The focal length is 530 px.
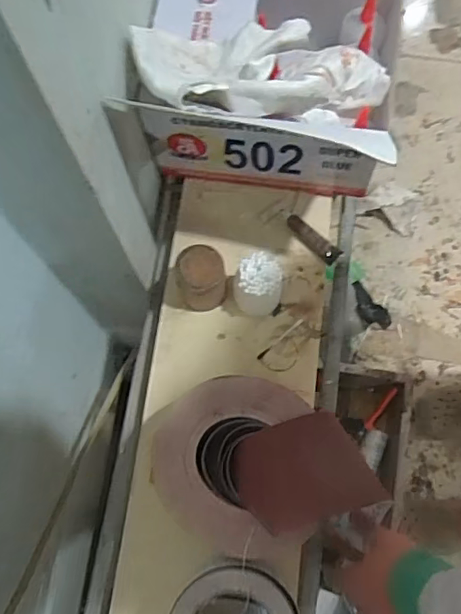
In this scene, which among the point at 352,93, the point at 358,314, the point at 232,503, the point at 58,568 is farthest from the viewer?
the point at 358,314

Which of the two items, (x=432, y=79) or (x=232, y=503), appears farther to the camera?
(x=432, y=79)

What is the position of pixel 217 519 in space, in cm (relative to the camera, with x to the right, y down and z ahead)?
(-1.2, 20.2, 49.6)

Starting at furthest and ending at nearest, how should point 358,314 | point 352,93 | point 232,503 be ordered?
point 358,314, point 352,93, point 232,503

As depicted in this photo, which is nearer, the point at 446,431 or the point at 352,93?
the point at 352,93

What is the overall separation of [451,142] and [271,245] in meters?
0.885

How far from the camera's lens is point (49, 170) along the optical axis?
1.576 ft

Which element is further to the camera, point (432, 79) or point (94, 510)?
point (432, 79)

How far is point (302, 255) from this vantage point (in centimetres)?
69.5

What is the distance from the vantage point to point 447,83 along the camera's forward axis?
1391 mm

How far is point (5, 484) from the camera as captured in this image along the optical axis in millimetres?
684

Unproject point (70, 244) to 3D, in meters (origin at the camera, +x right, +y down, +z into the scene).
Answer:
(-0.177, -0.068, 0.617)

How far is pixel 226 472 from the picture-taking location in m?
0.504

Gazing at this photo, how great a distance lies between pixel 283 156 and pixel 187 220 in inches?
5.97

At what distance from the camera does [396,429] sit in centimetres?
108.0

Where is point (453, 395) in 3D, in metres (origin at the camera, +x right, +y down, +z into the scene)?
(0.472, 0.187, 1.088)

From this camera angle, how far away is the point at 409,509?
3.329 ft

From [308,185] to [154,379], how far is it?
318 millimetres

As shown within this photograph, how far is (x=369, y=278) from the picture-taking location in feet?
4.005

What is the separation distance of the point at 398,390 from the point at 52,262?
2.242 ft

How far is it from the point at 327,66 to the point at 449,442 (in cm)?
81.2

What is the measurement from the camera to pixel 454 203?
1.282m

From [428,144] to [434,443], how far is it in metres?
0.751
